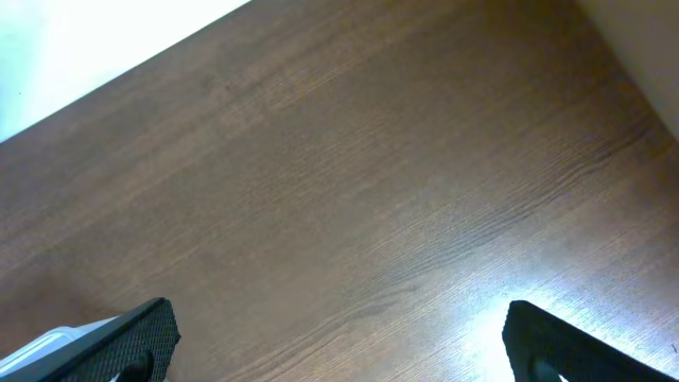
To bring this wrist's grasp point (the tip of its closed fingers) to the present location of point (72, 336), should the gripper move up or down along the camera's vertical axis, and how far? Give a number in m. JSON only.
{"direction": "down", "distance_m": 0.097}

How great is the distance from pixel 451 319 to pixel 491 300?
53 mm

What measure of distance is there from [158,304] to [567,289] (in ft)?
1.519

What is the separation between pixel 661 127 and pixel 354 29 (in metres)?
0.408

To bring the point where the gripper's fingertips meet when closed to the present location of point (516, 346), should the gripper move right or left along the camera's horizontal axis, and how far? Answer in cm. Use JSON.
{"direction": "right", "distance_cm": 4.7}

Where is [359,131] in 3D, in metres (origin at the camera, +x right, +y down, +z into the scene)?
(0.028, -0.073, 0.430)

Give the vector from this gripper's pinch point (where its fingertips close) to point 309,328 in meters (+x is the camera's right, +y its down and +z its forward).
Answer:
(-0.032, 0.128, 0.308)

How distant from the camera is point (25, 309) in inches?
15.95

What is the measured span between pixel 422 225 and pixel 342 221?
9.8 cm

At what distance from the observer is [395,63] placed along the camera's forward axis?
0.440 m

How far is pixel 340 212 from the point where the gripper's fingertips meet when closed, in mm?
324

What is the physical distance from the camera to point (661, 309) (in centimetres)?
40.6

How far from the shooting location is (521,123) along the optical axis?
43.1 cm

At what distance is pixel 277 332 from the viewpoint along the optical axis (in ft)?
1.320

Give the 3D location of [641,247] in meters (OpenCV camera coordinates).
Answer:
(0.370, 0.071, 0.414)

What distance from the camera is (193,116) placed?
0.432 metres

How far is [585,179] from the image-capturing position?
16.66 inches

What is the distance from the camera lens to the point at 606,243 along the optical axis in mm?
414

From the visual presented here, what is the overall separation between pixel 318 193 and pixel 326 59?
0.172 m

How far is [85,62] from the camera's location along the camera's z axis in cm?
39.1

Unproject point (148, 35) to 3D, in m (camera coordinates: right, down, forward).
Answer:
(-0.224, -0.184, 0.407)

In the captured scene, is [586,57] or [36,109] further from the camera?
[586,57]

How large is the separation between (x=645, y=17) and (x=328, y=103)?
1.274ft
